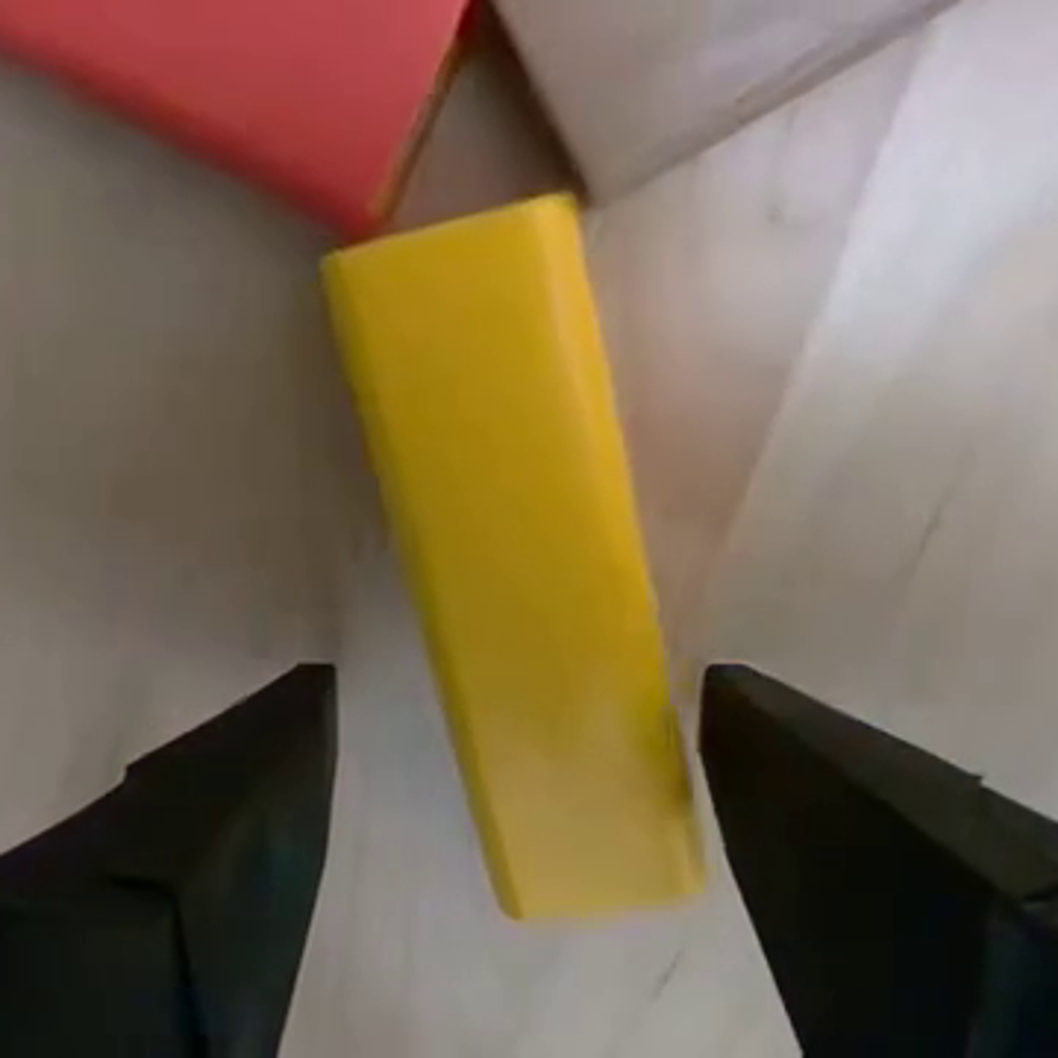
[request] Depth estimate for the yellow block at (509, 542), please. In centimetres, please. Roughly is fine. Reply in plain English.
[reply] From the lens, the yellow block at (509, 542) is about 9 centimetres away.
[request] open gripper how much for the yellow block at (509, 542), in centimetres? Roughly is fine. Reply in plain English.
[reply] To fit around the yellow block at (509, 542), the fingers should spread 2 centimetres.
